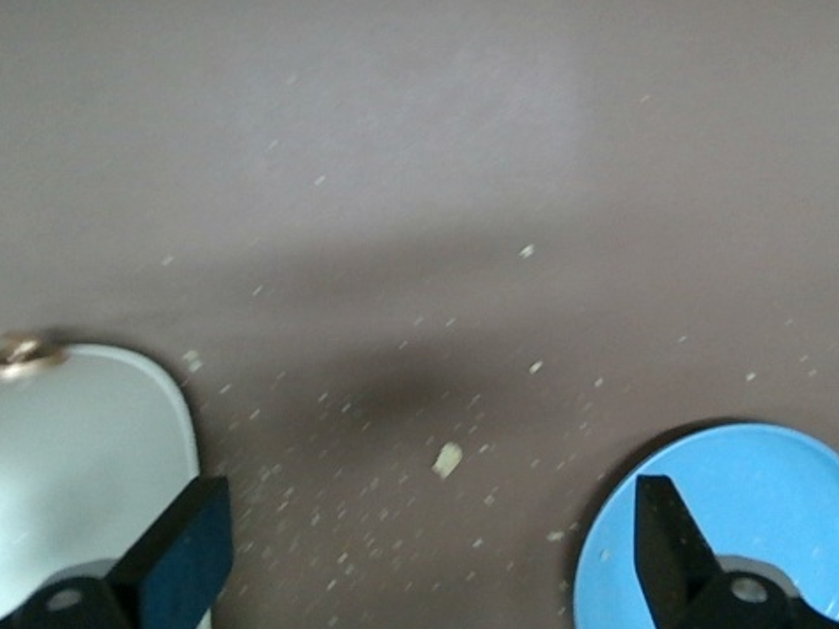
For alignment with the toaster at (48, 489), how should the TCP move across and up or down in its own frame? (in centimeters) left by 14.4 cm / down by 3.8 cm
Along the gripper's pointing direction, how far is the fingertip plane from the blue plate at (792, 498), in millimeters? 259 mm
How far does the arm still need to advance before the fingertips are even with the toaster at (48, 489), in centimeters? 7.7 cm
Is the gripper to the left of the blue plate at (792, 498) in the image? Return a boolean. true
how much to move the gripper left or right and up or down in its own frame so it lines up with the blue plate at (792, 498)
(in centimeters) right by 20.9 cm / down by 13.1 cm
